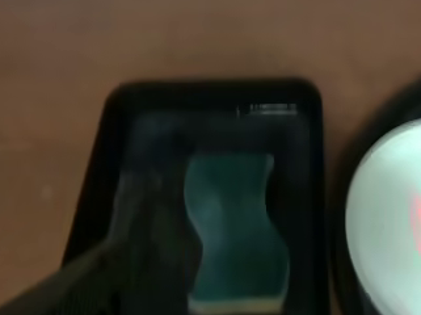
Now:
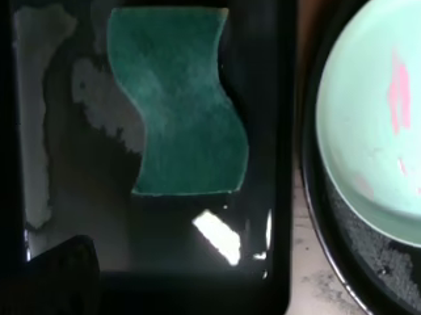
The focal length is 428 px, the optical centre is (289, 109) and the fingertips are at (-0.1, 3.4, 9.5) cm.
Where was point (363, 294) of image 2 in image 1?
out of view
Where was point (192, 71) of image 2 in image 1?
[245, 198]
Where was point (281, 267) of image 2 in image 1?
out of view
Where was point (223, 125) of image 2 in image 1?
[268, 240]
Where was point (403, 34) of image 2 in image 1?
[413, 176]
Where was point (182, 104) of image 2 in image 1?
[236, 223]
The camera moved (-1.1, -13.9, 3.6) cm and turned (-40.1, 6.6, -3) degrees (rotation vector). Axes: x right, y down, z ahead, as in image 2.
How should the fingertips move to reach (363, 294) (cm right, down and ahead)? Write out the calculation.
Same point in image 1: out of view, so can't triangulate
Estimated depth: about 30.0 cm
Right of the camera = (x - centre x) * depth / focal length = (363 - 289) * 30.0 / 428 = 5.2 cm
Down from the camera = (y - centre y) * depth / focal length = (294 - 109) * 30.0 / 428 = 13.0 cm
From the fingertips = (right, down, depth) - fingertips = (5.2, 13.0, 30.0) - (-0.1, 3.4, 9.5) = (5.3, 9.6, 20.5) cm
Between the fingers? no
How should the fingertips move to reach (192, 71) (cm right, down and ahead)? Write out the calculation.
Same point in image 1: (245, 198)
Lens distortion: small
Corrected for the turn = (245, 198) rotated by (40.1, -6.6, 3) degrees = (188, -128)
Disparity in y = -128 - 71 = -199 px
Pixels from centre = -128 - 109 = -237 px
Depth = (focal length * move down - pixels from centre * move ahead) / disparity = (428 * (-13.9) - (-237) * 3.6) / (-199) = (-5949.2 - (-853.2)) / (-199) = -5096 / (-199) = 25.6 cm
Right of the camera = (x - centre x) * depth / focal length = (192 - 289) * 25.6 / 428 = -5.8 cm
Down from the camera = (y - centre y) * depth / focal length = (71 - 109) * 25.6 / 428 = -2.3 cm
From the fingertips = (right, down, depth) - fingertips = (-5.8, -2.3, 25.6) - (-0.1, 3.4, 9.5) = (-5.7, -5.7, 16.1) cm
Between the fingers? no
